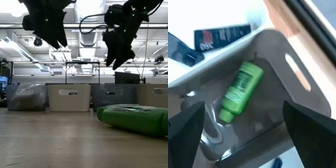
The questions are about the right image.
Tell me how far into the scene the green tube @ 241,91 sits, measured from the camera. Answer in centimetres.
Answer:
Looks like 23.7 cm.
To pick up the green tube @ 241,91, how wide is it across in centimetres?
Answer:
3.5 cm
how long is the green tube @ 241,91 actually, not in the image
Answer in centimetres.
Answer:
About 10.3 cm, I think.
